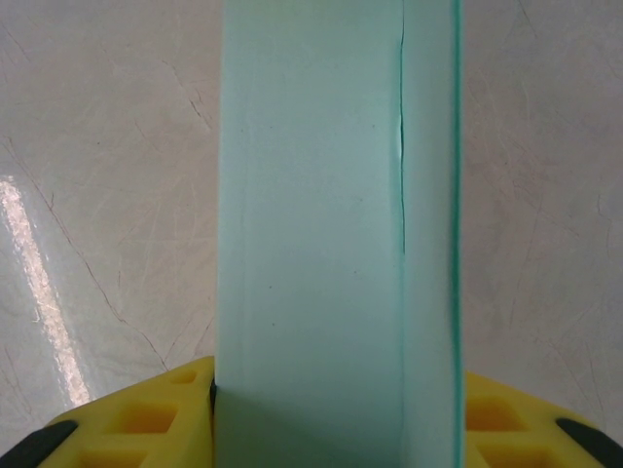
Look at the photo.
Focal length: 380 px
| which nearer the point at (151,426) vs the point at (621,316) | The point at (151,426). |
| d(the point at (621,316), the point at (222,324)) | 21cm. |
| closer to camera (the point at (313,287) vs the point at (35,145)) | The point at (313,287). |
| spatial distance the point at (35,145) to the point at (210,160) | 8cm. |
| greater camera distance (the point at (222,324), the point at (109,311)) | The point at (109,311). |
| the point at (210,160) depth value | 18cm. |
